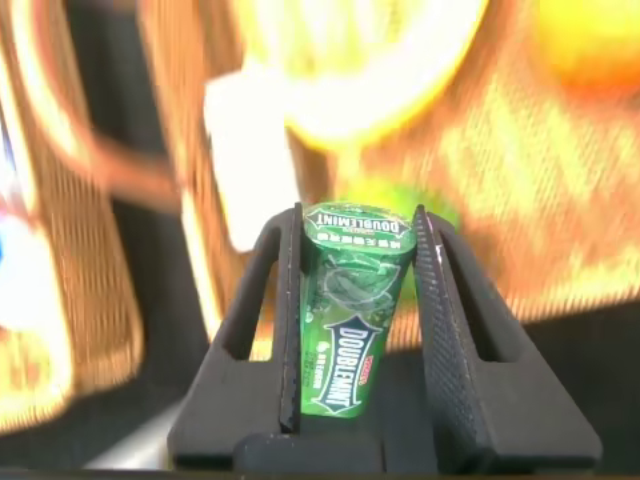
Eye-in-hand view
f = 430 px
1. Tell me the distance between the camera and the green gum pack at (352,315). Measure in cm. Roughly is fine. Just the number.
12
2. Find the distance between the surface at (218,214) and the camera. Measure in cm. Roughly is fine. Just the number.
23
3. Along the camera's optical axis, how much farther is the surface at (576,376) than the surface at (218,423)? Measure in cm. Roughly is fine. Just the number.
16
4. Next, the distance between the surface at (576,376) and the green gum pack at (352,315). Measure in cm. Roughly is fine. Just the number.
18
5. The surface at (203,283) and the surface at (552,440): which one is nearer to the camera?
surface at (552,440)
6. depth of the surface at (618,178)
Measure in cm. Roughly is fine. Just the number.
23
